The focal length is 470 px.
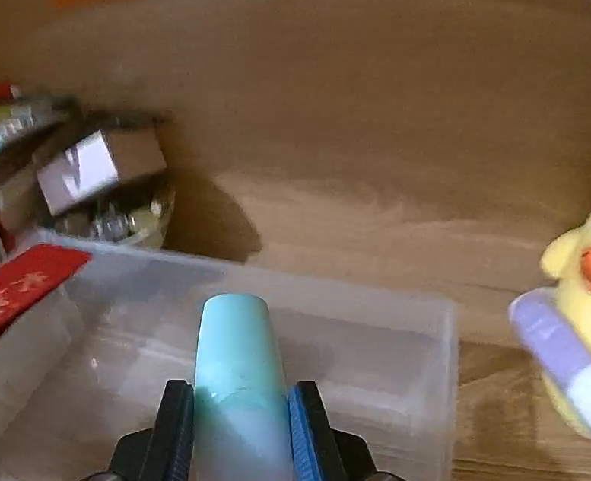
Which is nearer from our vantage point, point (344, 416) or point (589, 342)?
point (589, 342)

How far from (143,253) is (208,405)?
16.5cm

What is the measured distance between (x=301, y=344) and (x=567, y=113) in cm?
22.9

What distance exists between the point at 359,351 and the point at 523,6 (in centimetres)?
23.3

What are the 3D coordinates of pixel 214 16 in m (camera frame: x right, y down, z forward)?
(-0.052, -0.155, 0.295)

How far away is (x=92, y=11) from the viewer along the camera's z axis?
1.013ft

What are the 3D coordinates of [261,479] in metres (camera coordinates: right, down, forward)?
(-0.007, 0.060, 0.107)

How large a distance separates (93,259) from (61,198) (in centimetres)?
7.6

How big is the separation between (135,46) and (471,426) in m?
0.345

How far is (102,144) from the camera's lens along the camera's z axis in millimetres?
294

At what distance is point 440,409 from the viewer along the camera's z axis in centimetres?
18.2

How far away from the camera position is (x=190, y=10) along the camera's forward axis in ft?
0.970

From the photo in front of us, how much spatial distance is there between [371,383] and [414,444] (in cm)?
4.7

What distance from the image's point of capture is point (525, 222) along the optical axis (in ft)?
1.033

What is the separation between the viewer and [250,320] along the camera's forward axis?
0.470ft

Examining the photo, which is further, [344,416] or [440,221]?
[440,221]

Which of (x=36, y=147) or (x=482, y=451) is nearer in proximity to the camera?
(x=482, y=451)

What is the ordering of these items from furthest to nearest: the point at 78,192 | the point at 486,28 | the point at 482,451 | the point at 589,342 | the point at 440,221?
the point at 440,221 > the point at 78,192 > the point at 486,28 > the point at 482,451 > the point at 589,342

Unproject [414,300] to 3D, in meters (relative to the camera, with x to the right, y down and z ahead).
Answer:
(0.060, 0.029, 0.230)

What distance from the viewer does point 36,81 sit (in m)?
0.351

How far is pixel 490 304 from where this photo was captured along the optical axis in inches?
13.18

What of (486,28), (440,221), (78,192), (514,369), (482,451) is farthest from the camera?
(440,221)

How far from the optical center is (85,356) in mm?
286
